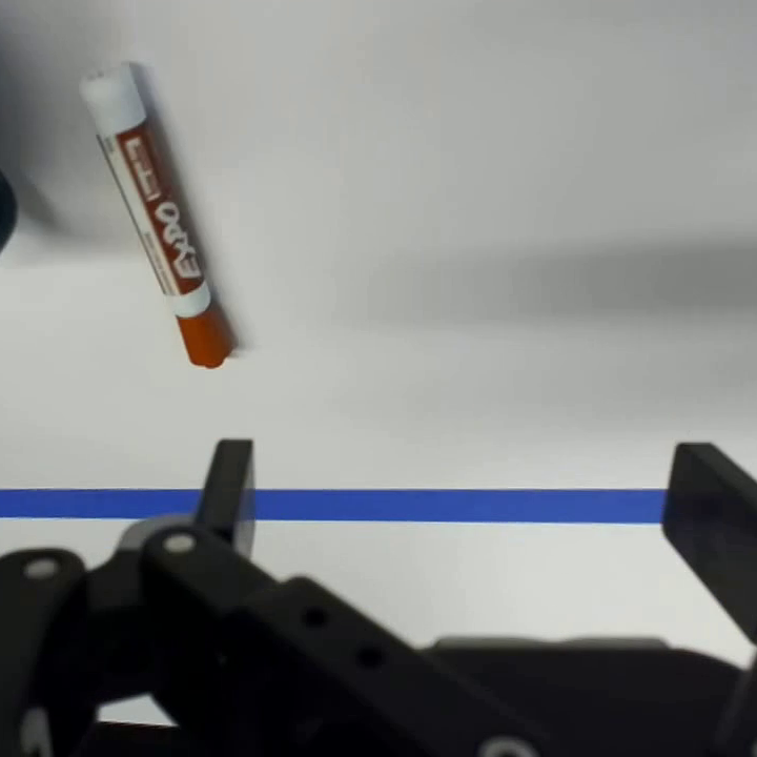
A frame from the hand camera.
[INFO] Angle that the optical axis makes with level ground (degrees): 49
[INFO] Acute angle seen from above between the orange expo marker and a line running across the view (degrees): 78
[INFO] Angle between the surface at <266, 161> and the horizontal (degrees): 0
